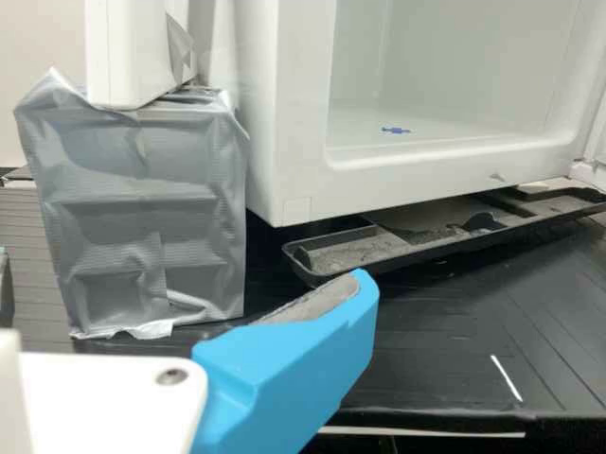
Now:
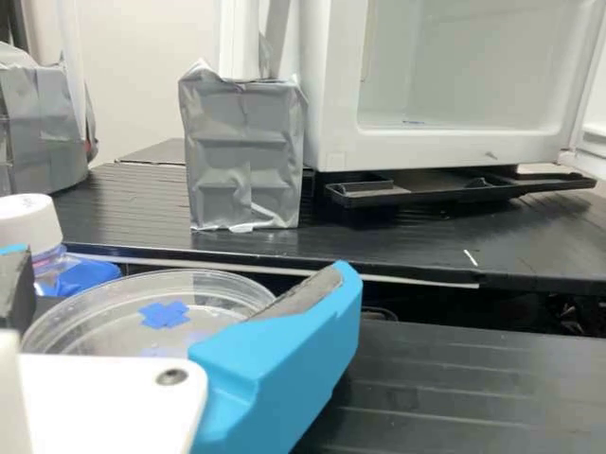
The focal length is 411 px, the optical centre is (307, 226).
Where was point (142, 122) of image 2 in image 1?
hidden
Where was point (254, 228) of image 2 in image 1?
[174, 326]
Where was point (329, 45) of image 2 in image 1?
[278, 39]
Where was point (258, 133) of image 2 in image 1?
[170, 188]
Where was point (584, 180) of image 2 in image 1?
[605, 202]
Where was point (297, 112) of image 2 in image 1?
[233, 153]
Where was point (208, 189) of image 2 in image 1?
[93, 277]
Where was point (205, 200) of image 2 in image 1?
[90, 293]
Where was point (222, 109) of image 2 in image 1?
[102, 153]
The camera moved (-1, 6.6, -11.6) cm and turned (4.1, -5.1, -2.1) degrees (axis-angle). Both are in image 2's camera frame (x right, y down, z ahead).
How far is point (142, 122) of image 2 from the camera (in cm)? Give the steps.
In image 1: hidden, so can't triangulate
Depth by eye ≈ 111.9 cm
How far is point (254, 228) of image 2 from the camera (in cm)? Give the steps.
In image 1: (174, 326)
Lens distortion: small
With the camera's turn undone = (174, 326) rotated by (-4.1, 5.1, 2.1) degrees = (207, 351)
Disparity in y = 351 - 228 = 123 px
Pixels from centre = 351 - 226 = 125 px
Depth = (focal length · move down - pixels from centre · move ahead) / disparity = (411 · 6.6 - 125 · (-11.6)) / 123 = (2712.6 - (-1450)) / 123 = 4162.6 / 123 = 33.8 cm
